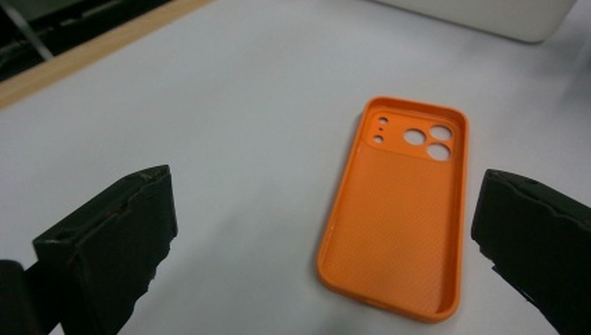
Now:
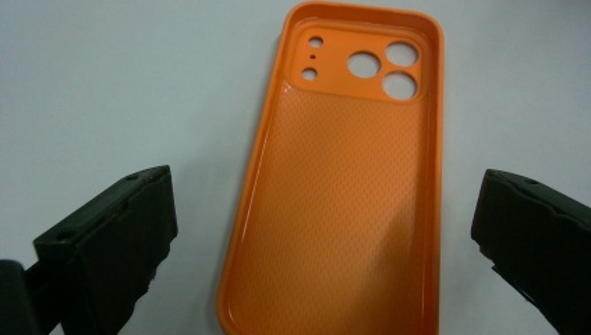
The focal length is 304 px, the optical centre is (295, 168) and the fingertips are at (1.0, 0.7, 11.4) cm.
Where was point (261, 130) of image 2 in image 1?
[347, 170]
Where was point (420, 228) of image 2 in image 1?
[448, 240]
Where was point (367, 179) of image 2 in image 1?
[413, 206]
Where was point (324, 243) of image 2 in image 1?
[381, 240]
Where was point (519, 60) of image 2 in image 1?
[525, 143]
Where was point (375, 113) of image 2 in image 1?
[421, 167]
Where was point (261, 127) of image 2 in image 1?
[347, 168]
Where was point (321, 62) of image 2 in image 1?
[386, 132]
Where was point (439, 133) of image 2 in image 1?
[464, 181]
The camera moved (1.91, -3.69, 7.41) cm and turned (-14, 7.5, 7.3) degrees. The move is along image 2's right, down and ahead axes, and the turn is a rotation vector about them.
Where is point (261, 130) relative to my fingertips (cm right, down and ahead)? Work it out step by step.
Match in image 1: (347, 170)
Lens distortion: small
Without the rotation = (347, 170) rotated by (14, -7.5, -7.3) degrees = (303, 91)
Shift in x = 303 - 261 = 42 px
Pixels from centre = 303 - 295 = 8 px
Depth = (focal length · move right - pixels from centre · move ahead) / shift = (304 · 1.91 - 8 · 7.41) / 42 = (580.64 - 59.28) / 42 = 521.36 / 42 = 12.4 cm
Right of the camera = (x - centre x) · depth / focal length = (261 - 295) · 12.4 / 304 = -1.4 cm
Down from the camera = (y - centre y) · depth / focal length = (130 - 168) · 12.4 / 304 = -1.6 cm
Offset = (right, down, depth) - fingertips = (-1.4, -1.6, 12.4) - (1.0, 0.7, 11.4) = (-2.4, -2.3, 1.0) cm
Would the fingertips close on that exact spot? no
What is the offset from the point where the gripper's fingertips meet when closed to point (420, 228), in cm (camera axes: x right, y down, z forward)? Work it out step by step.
Match in image 1: (448, 240)
Lens distortion: small
Without the rotation = (448, 240) rotated by (14, -7.5, -7.3) degrees = (401, 147)
Shift in y = 147 - 228 = -81 px
Pixels from centre = 147 - 168 = -21 px
Depth = (focal length · move down - pixels from centre · move ahead) / shift = (304 · (-3.69) - (-21) · 7.41) / (-81) = (-1121.76 - (-155.61)) / (-81) = -966.15 / (-81) = 11.9 cm
Right of the camera = (x - centre x) · depth / focal length = (420 - 295) · 11.9 / 304 = 4.9 cm
Down from the camera = (y - centre y) · depth / focal length = (228 - 168) · 11.9 / 304 = 2.3 cm
Offset = (right, down, depth) - fingertips = (4.9, 2.3, 11.9) - (1.0, 0.7, 11.4) = (3.9, 1.6, 0.5) cm
Would the fingertips close on that exact spot? maybe
